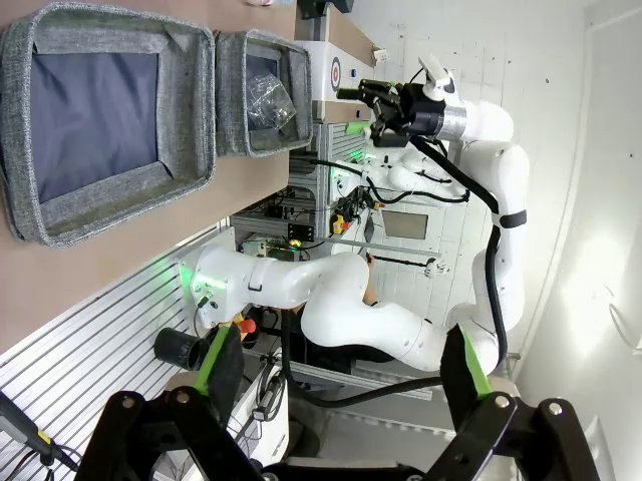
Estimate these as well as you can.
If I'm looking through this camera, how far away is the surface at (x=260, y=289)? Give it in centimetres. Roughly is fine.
About 80 cm
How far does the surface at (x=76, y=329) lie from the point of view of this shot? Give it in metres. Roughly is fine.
About 0.50 m
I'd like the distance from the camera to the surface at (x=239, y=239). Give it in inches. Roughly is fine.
About 99 in
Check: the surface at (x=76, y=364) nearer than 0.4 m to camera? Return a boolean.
False
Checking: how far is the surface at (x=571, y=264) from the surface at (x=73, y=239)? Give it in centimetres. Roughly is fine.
About 336 cm
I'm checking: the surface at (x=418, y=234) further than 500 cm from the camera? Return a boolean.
False
